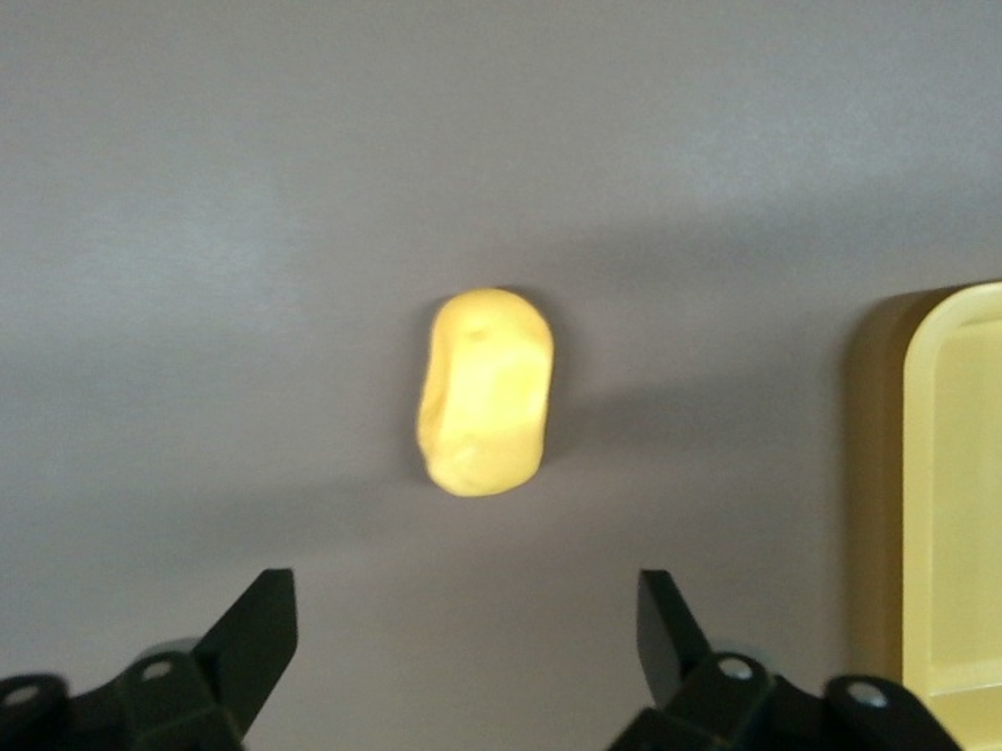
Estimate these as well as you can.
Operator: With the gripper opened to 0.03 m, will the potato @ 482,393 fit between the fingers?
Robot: No.
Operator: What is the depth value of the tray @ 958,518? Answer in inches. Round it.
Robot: 13 in.
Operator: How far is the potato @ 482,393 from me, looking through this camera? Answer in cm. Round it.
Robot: 27 cm.
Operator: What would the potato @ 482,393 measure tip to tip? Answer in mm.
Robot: 96 mm.
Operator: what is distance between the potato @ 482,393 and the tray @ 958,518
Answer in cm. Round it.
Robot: 27 cm.
